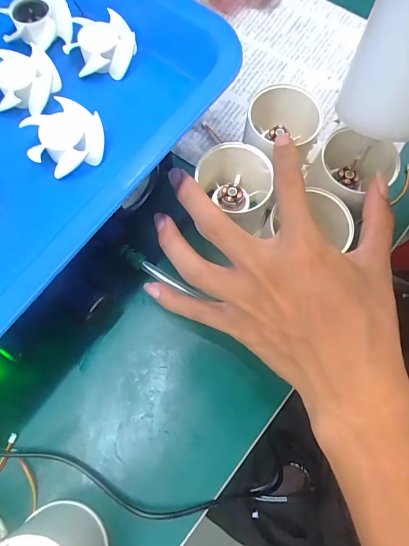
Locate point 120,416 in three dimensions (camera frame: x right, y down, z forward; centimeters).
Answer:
(-5.5, 9.3, 24.0)

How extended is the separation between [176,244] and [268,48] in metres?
0.221

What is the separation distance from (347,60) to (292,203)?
8.18 inches

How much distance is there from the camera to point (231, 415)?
9.51 inches

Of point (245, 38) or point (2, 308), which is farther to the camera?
point (245, 38)

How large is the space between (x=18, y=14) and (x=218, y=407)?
0.282 meters

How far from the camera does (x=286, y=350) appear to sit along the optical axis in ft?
0.677

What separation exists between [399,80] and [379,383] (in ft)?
0.508

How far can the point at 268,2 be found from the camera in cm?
34.3

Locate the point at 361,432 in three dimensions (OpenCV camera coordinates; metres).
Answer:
(0.079, 0.080, 0.185)

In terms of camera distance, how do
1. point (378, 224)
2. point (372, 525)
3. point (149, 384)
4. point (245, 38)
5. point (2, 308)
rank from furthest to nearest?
1. point (245, 38)
2. point (149, 384)
3. point (378, 224)
4. point (372, 525)
5. point (2, 308)

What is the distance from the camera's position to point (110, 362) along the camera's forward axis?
24.8cm

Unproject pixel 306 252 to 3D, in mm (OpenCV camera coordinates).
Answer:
(54, -11, 195)

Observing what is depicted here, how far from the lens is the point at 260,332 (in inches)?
8.46

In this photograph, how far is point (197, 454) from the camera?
232mm

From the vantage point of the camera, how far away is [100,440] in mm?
235

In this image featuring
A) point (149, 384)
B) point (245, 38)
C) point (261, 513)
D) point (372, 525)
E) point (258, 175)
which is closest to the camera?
point (372, 525)

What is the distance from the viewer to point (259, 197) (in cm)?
28.0

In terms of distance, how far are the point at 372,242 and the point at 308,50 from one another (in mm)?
212

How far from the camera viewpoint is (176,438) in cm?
23.5

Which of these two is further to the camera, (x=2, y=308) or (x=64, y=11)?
(x=64, y=11)

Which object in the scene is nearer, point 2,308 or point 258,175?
point 2,308

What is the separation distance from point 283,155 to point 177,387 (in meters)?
0.163
